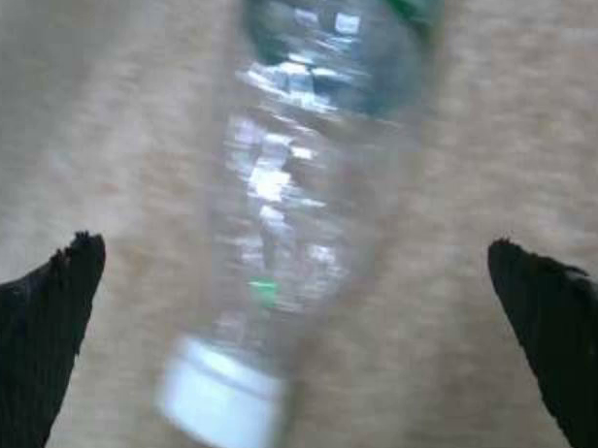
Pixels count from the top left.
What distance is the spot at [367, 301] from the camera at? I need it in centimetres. Maybe 15.2 centimetres.
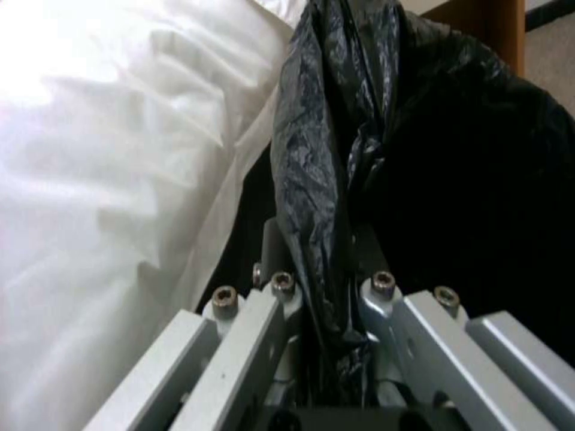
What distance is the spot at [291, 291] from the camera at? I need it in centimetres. Maybe 9.8 centimetres.
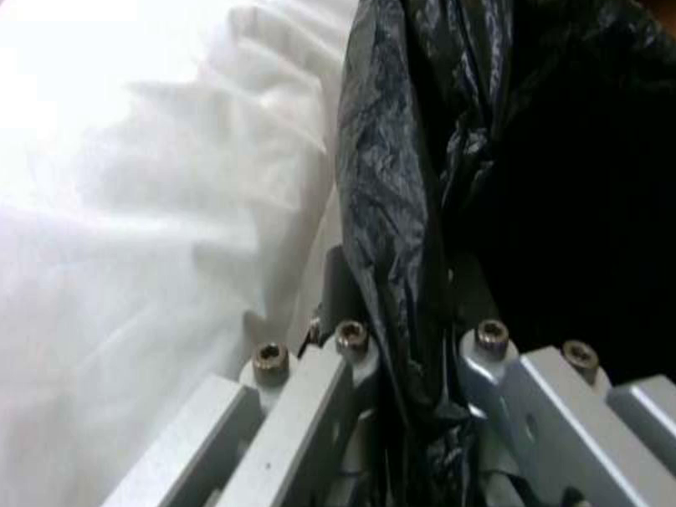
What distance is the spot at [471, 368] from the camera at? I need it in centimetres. Maybe 9.2 centimetres.
